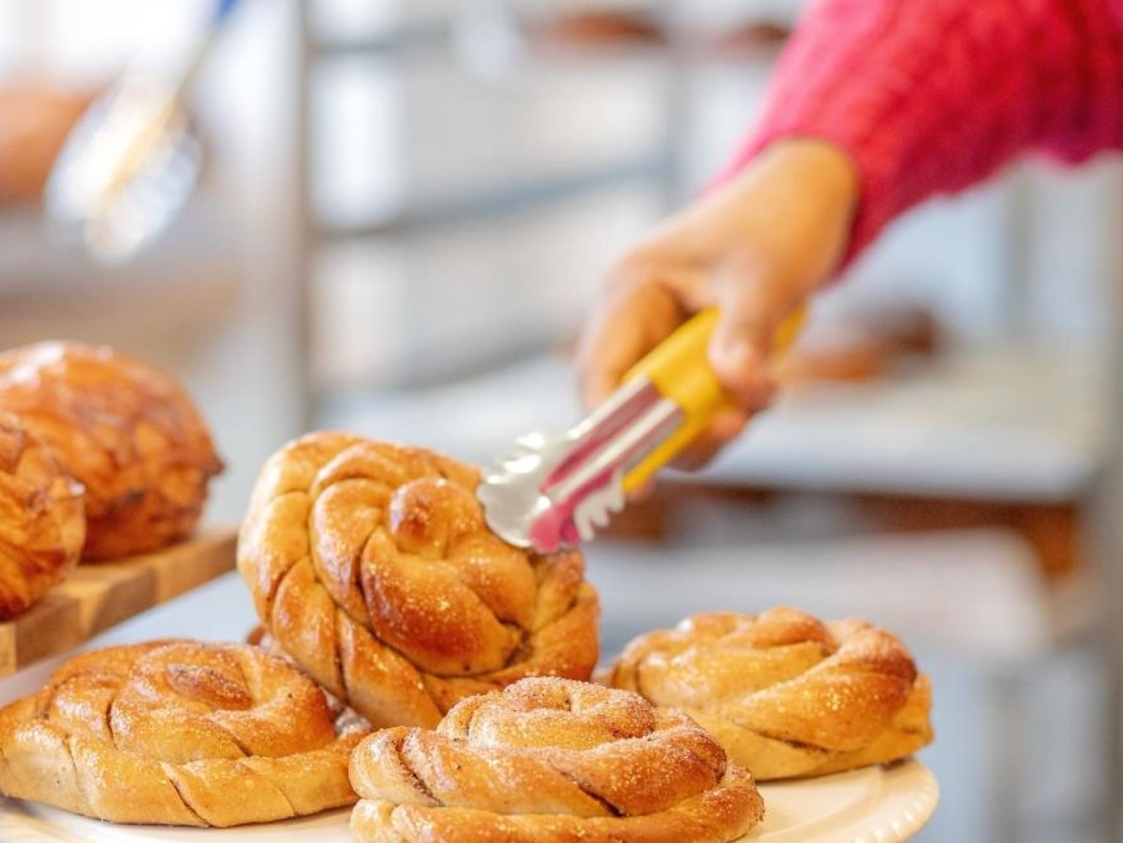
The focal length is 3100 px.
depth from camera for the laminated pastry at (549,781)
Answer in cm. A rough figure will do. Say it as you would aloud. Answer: Eighty-nine centimetres
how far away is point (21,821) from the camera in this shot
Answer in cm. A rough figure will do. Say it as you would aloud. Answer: Ninety-five centimetres
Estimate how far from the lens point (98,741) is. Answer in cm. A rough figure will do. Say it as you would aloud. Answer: Ninety-five centimetres
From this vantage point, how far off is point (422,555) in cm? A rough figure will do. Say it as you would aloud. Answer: Ninety-nine centimetres
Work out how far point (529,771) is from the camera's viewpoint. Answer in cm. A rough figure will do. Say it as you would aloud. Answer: Eighty-nine centimetres
